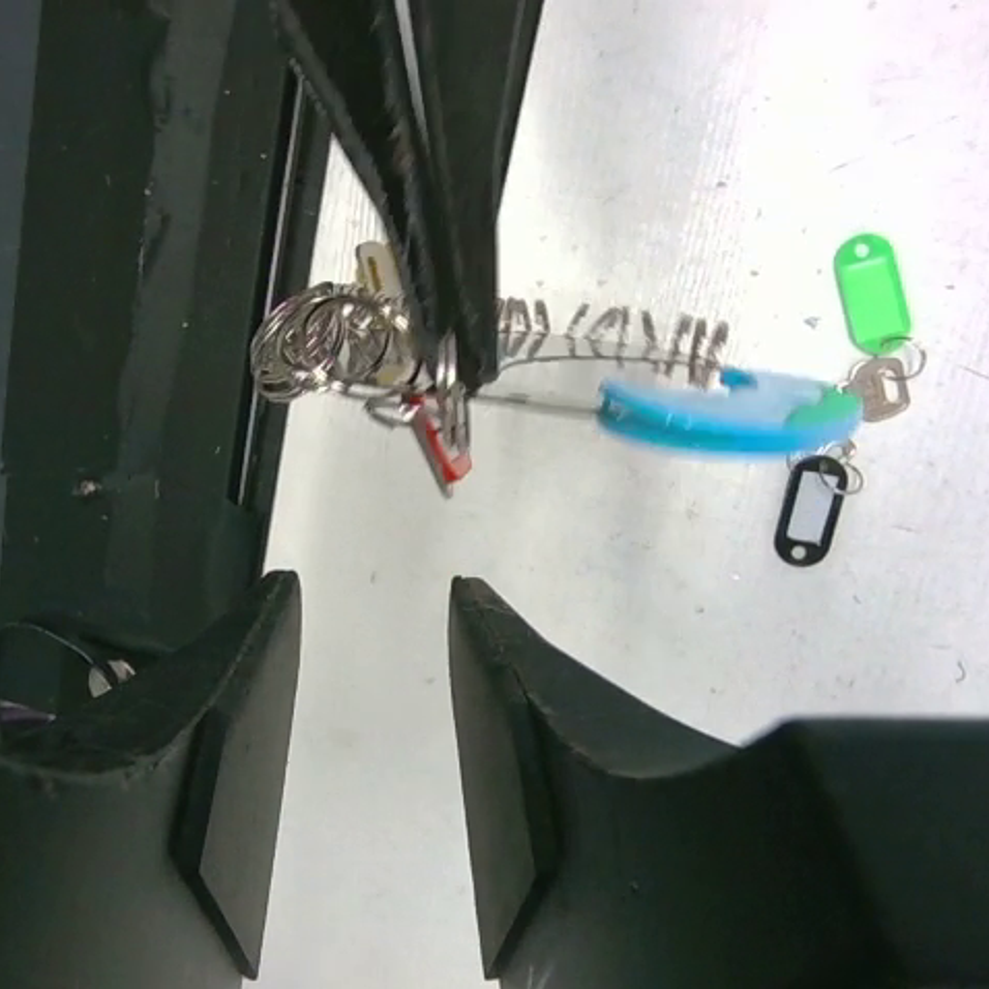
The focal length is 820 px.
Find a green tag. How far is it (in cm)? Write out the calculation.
Location: (870, 280)
Edges: (858, 237), (885, 352)
Apparent size = √((885 − 858)² + (352 − 237)²) = 118 px
Actual size ≈ 4.8 cm
Distance = focal length × actual size ÷ apparent size = 820 × 4.8 ÷ 118 = 33.4 cm
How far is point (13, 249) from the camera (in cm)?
42.2
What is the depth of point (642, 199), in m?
0.348
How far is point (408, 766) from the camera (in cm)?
40.9
